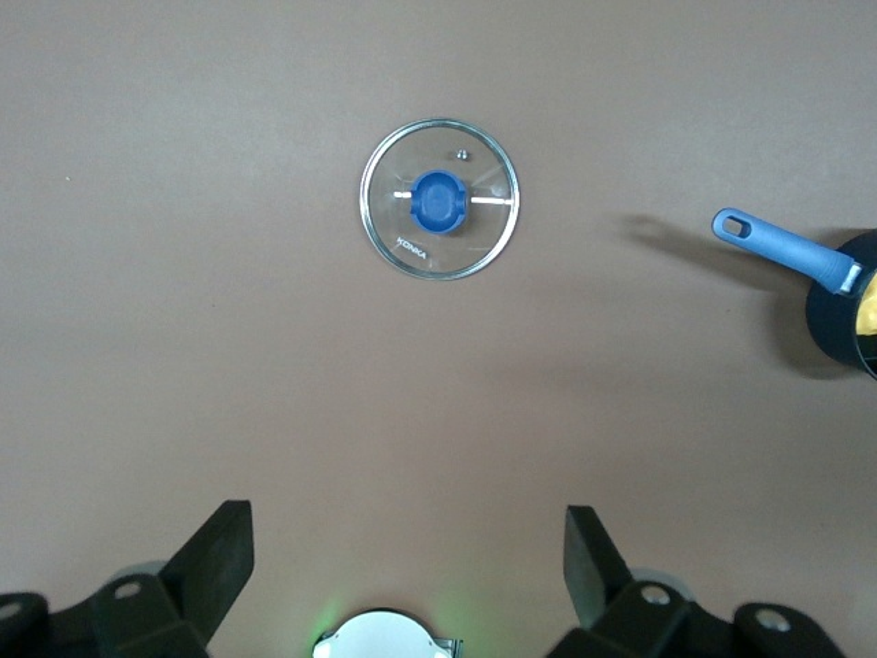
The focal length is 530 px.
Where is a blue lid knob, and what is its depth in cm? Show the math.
Position in the image: (440, 198)
Edge pixels: (439, 170), (439, 233)
Apparent size = 233 − 170 = 63 px
True size ≈ 6.1 cm
Depth = focal length × true size ÷ apparent size = 530 × 6.1 ÷ 63 = 51.3 cm
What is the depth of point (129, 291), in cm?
61.1
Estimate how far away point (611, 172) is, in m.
0.57
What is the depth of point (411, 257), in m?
0.60
